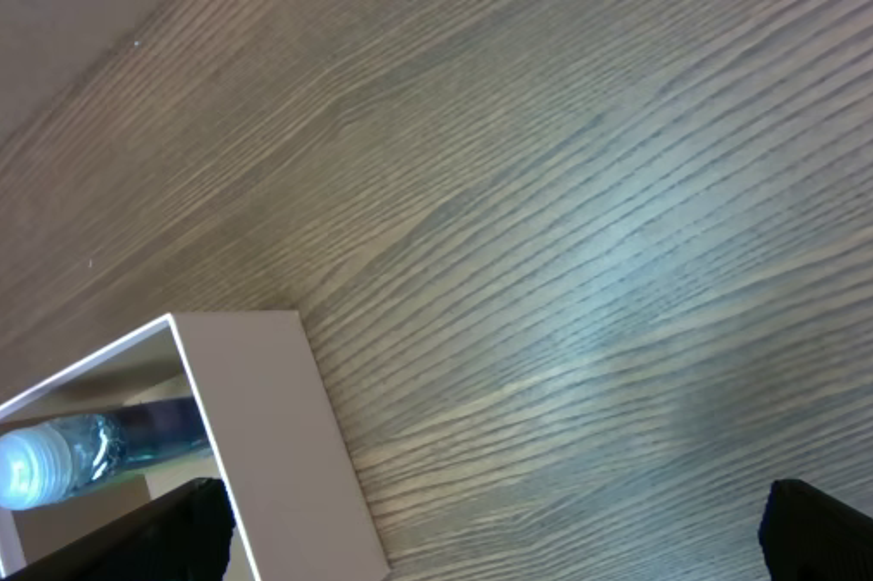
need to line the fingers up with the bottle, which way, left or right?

left

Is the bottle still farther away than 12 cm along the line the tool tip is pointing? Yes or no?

yes

